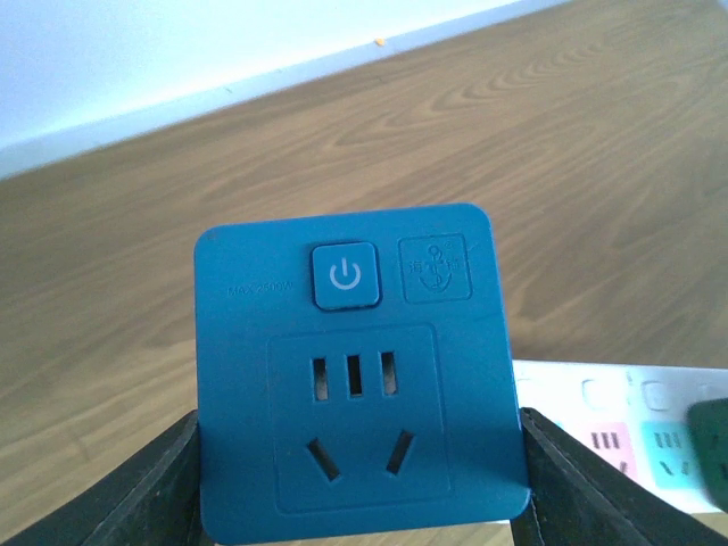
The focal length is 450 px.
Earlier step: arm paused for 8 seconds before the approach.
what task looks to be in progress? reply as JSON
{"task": "picking up or moving a blue socket block"}
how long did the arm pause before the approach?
8 seconds
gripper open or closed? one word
Closed
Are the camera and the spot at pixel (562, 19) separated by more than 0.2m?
yep
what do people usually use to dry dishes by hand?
A dish towel
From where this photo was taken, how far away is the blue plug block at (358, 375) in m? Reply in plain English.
Maybe 0.083m.
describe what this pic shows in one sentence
A blue power socket block with a power button sits between two dark gripper fingers above a wood-grain surface, with a white power strip partly visible behind it.
